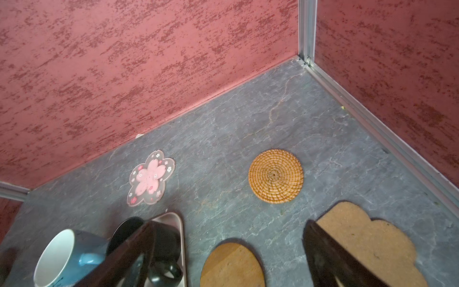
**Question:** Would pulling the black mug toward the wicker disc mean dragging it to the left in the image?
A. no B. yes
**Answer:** A.

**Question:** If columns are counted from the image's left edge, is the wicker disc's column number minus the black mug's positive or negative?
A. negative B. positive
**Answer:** B.

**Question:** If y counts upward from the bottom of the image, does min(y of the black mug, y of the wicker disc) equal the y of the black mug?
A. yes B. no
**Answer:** A.

